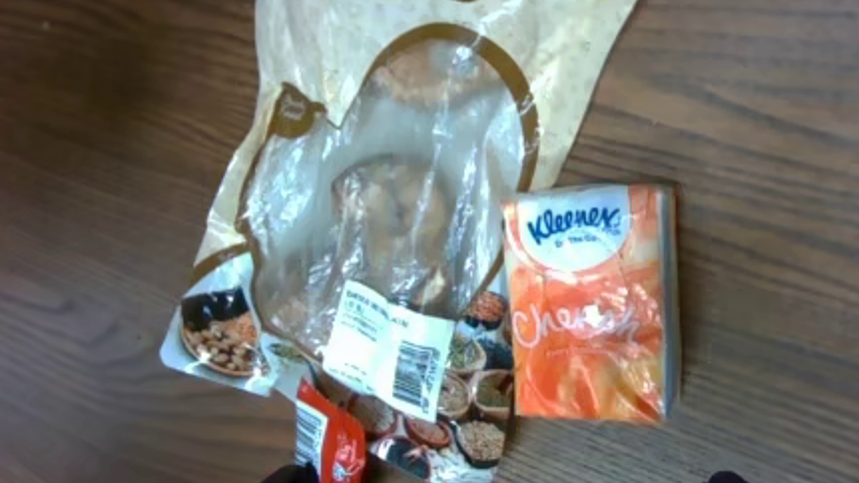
The real width of the packet located at 592,284 is roughly 5 centimetres.
At its longest, the packet located at 592,284 measures roughly 7 centimetres.
In the real scene, the packet located at 592,284 and the black barcode located at 415,360 are separated by 7 centimetres, point to point.
